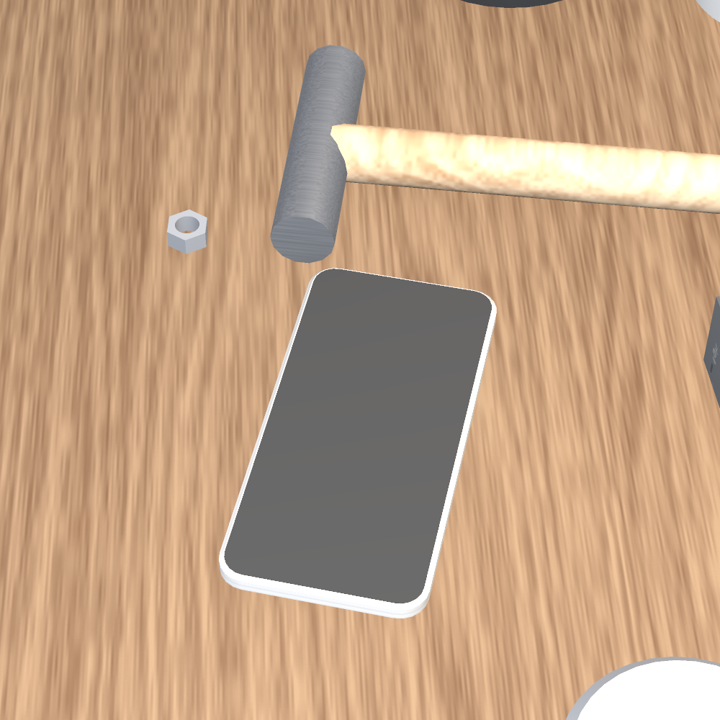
What depth does the camera see pixel x=325, y=124 at?
about 84.6 cm
What is the true 3D distance from the hammer at x=454, y=163 to the phone at x=361, y=445?
about 14.9 cm
What's the depth of the nut at x=184, y=225 in this frame?
about 83.7 cm
